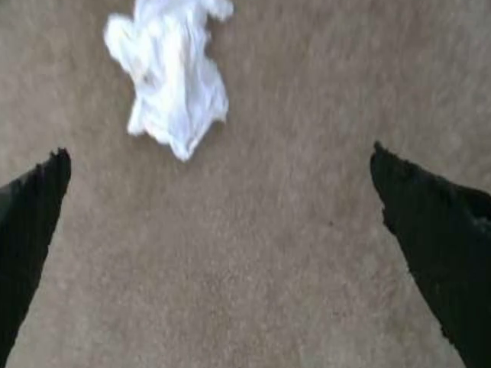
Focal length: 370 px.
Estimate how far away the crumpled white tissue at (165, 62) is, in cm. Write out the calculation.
True span ~ 7.8 cm
Endpoints: (114, 60), (217, 66)
Span in pixels = sqrt((217 - 114)**2 + (66 - 60)**2) = 103 px
Distance = focal length * true span / span in pixels = 370 * 7.8 / 103 = 28.0 cm
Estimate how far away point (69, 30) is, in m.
0.292
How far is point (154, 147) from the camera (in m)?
0.286
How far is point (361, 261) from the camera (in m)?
0.289
